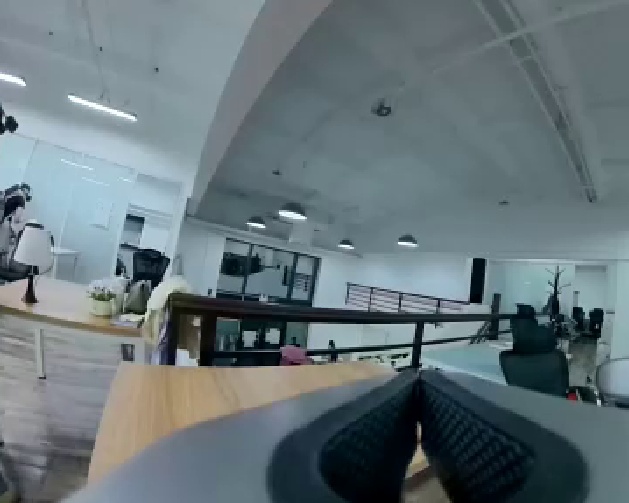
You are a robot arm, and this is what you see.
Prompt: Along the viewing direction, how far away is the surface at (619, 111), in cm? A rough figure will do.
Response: Depth: 136 centimeters.

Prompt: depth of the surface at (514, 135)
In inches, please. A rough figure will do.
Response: It's about 106 inches away.

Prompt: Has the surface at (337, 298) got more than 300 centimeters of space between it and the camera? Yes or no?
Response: Yes.

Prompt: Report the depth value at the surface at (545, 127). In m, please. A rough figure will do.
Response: I'd estimate 2.25 meters.

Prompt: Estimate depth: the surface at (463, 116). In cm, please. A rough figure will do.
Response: 275 centimeters or so.

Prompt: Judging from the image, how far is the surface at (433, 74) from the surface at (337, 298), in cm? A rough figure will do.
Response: Straight line: 589 centimeters.

